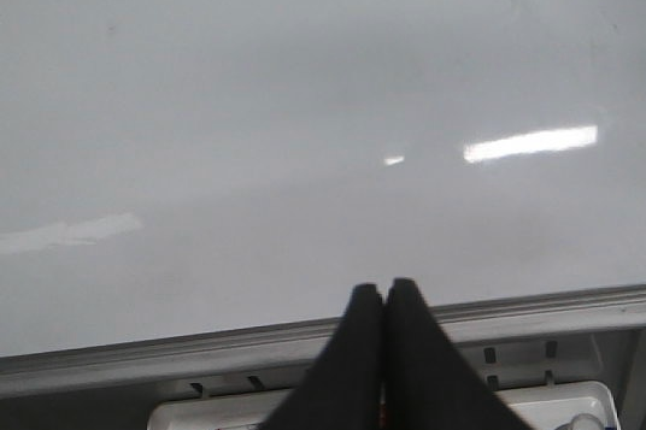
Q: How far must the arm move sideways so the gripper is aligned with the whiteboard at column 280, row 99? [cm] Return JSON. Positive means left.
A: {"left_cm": 4.9}
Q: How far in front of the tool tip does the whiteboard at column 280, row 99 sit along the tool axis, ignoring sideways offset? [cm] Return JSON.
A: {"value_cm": 16.8}
